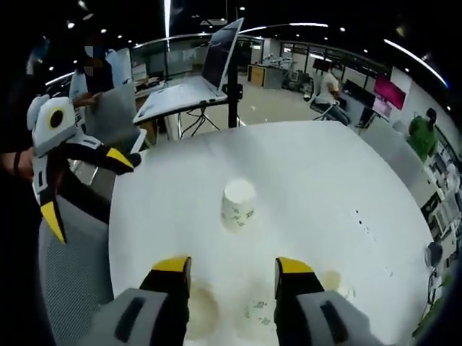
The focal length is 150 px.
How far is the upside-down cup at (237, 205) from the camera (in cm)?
25.5
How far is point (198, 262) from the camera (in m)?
0.242
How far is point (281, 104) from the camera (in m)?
2.924
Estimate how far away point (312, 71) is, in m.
3.257
